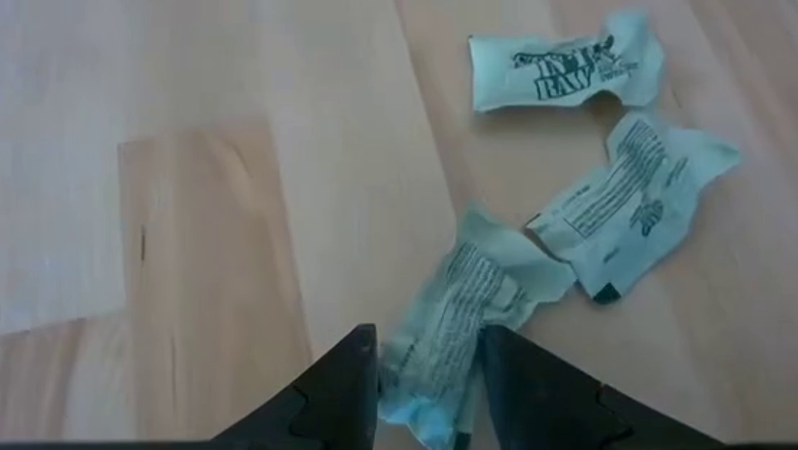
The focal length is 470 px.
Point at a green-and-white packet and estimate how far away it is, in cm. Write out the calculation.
Location: (532, 71)
Edges: (473, 64), (663, 57)
Apparent size = √((663 - 473)² + (64 - 57)²) = 190 px
True size ≈ 5.6 cm
Depth = focal length × true size / apparent size = 470 × 5.6 / 190 = 13.9 cm
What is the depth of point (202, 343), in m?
0.11
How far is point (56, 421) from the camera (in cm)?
10.6
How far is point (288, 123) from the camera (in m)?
0.13
